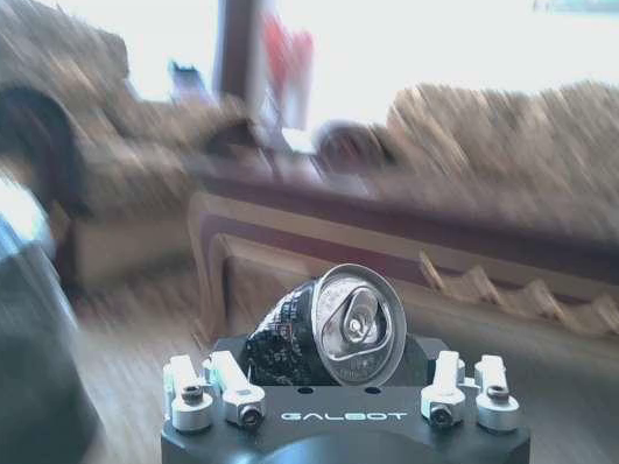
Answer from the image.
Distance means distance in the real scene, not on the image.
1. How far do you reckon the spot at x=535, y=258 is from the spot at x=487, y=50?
169 cm.
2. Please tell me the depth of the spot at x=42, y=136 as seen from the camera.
110 cm.
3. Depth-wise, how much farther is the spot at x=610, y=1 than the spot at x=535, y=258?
117 cm.
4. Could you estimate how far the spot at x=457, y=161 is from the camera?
179 cm.
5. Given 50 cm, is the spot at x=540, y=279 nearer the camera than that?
No.
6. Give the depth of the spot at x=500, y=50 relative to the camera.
200 cm.
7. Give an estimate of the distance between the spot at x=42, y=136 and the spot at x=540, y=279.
112 cm.
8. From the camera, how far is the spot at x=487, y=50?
201 cm.
